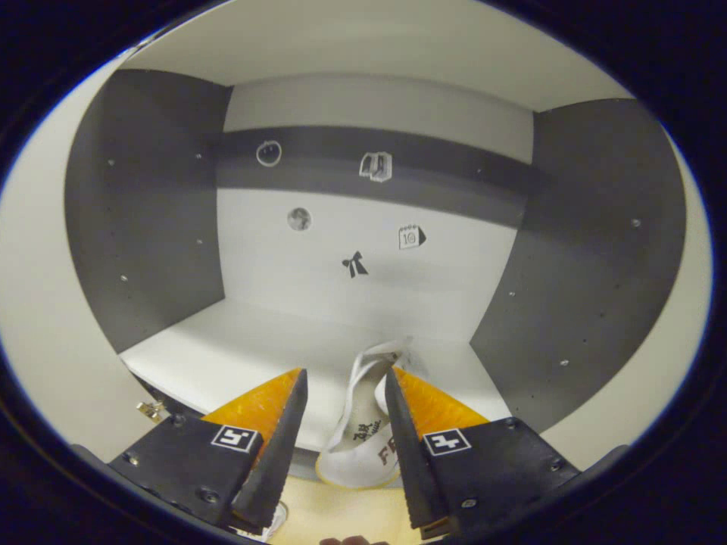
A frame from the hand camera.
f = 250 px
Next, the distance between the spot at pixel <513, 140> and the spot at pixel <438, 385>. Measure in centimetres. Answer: 42.1 cm
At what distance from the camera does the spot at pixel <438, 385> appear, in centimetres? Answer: 28.7 cm
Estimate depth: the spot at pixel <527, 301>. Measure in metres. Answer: 0.260 m
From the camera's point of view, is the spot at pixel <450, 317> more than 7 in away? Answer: yes
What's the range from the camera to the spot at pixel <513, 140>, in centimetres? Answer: 26.1 cm
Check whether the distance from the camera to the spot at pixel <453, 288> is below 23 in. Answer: yes
